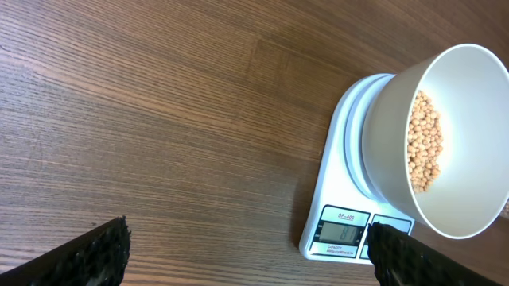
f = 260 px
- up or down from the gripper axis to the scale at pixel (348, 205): down
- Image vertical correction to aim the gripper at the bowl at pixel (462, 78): up
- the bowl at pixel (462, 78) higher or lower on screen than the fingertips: higher
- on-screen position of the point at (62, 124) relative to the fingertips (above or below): above
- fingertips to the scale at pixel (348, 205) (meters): 0.203
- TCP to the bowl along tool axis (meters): 0.190
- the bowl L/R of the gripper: right
